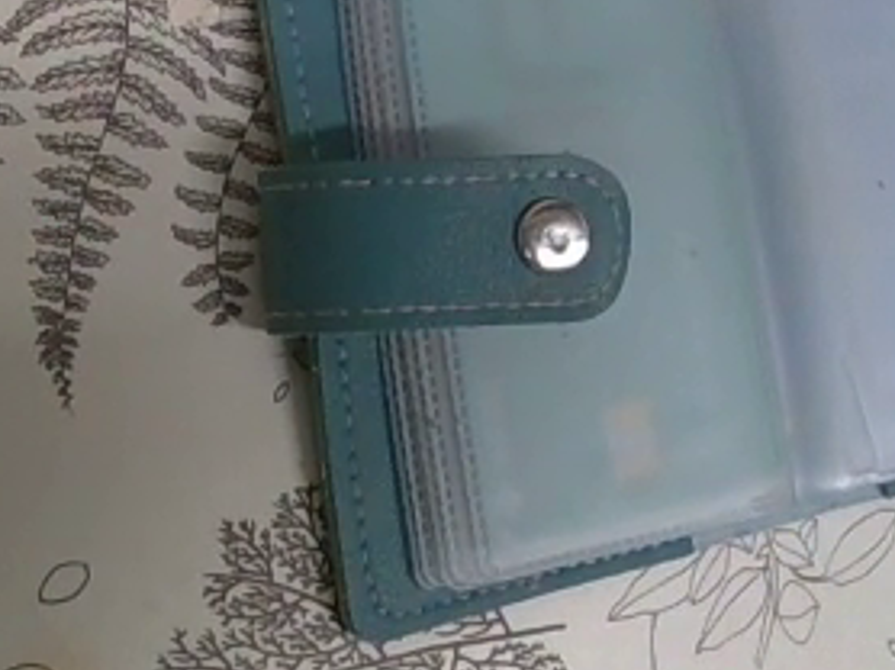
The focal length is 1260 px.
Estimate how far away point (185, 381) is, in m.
0.160
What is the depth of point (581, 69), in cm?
18.6
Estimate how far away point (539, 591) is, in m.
0.174
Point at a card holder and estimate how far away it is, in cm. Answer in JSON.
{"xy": [793, 111], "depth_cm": 20.4}
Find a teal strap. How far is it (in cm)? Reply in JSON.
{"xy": [371, 243], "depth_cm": 15.5}
